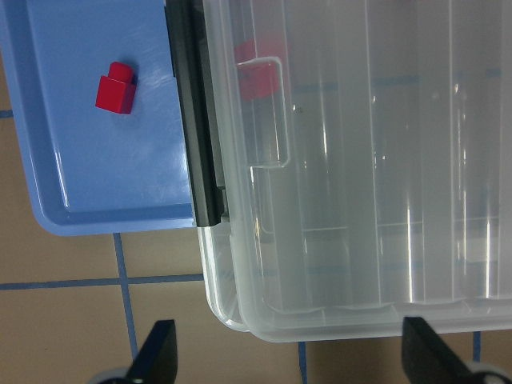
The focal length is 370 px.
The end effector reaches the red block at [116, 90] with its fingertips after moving eighteen centimetres to the left, fifteen centimetres up and twenty-nine centimetres forward.
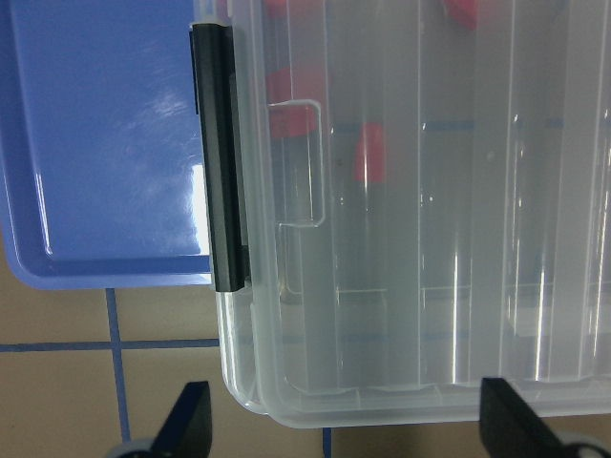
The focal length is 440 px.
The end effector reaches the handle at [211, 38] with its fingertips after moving seven centimetres to the left, sixteen centimetres up and fourteen centimetres forward.
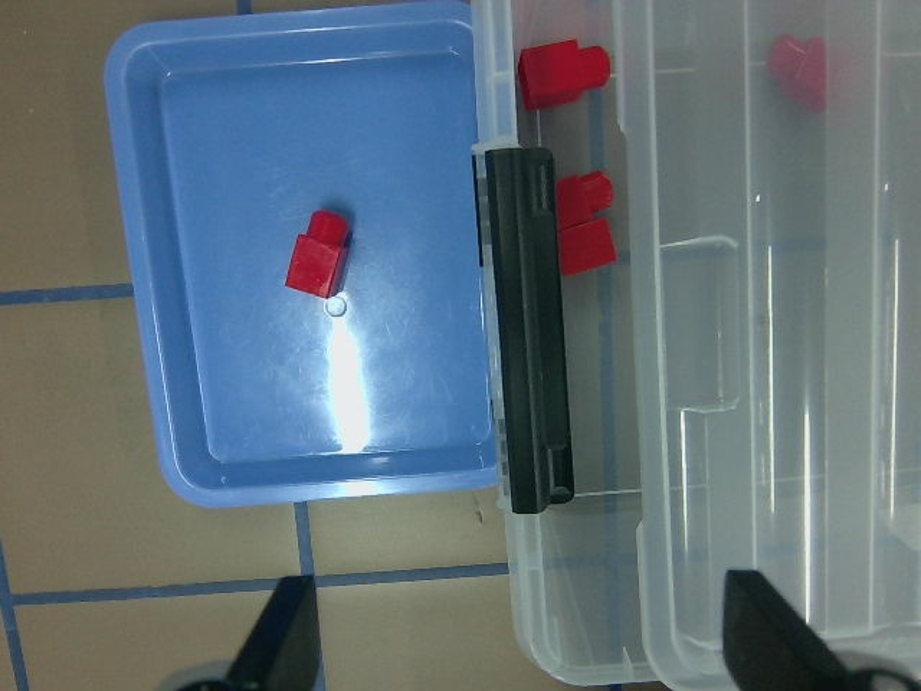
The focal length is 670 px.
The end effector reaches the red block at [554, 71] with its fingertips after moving four centimetres to the right, twenty centimetres up and thirty centimetres forward.
